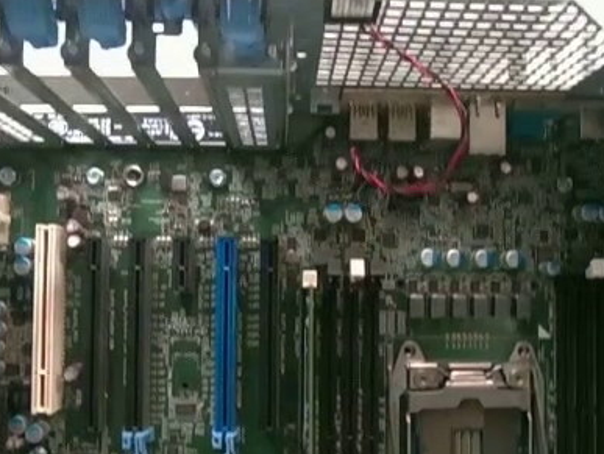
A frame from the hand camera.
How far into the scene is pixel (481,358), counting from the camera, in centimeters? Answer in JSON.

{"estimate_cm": 29.7}

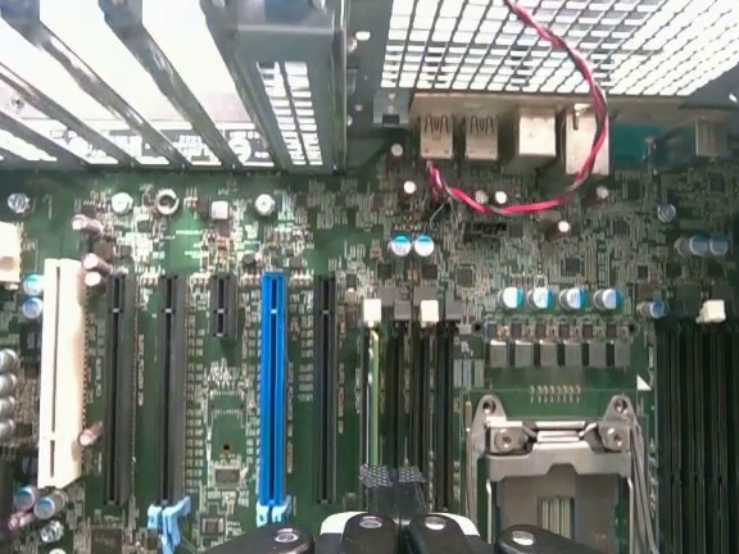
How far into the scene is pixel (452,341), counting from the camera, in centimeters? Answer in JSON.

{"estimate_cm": 20.5}

